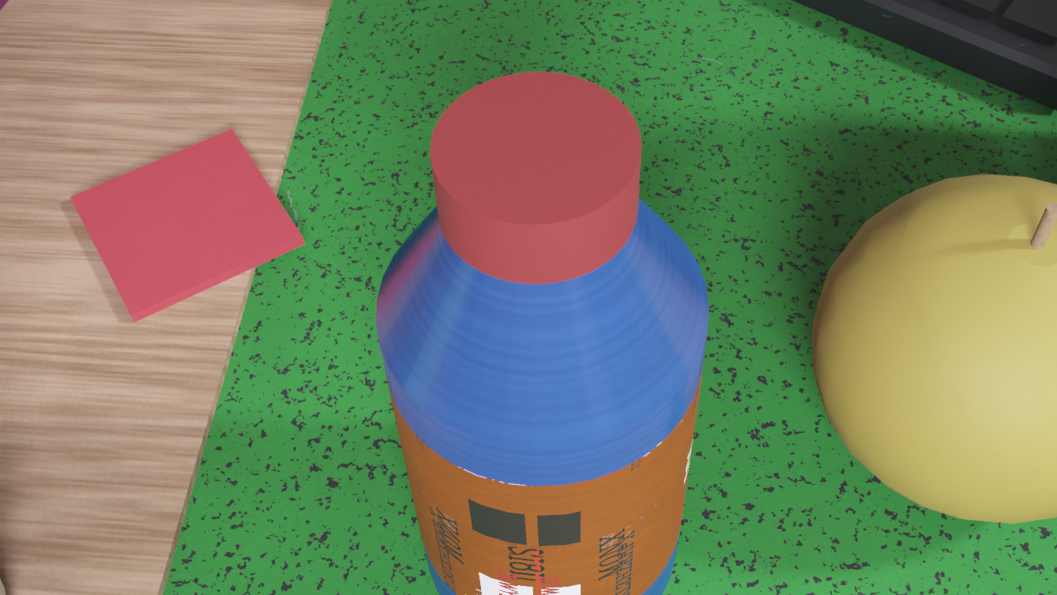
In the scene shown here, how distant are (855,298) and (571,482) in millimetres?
80

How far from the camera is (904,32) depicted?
14.12 inches

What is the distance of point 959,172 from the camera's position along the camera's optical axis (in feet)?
1.097

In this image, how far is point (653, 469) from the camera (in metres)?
0.208

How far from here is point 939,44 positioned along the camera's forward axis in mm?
354

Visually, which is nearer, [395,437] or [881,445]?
[881,445]

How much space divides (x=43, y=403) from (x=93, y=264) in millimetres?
42

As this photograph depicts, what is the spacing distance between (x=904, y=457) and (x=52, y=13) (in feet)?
0.940

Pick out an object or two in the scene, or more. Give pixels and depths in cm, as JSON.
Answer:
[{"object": "bottle", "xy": [543, 349], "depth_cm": 18.3}]

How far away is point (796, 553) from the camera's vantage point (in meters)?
0.269

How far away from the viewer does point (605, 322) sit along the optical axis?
0.184 metres

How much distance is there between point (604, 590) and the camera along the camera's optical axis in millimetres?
235

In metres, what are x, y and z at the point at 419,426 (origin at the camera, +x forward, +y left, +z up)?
(0.201, 0.018, -0.021)

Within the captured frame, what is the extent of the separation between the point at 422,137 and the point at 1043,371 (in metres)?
0.184

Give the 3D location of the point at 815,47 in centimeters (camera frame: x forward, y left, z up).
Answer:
(36.6, -8.5, 7.3)

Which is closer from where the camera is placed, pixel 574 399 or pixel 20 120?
pixel 574 399

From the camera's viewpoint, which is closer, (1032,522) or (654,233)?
(654,233)

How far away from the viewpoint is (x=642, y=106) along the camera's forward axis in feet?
1.160
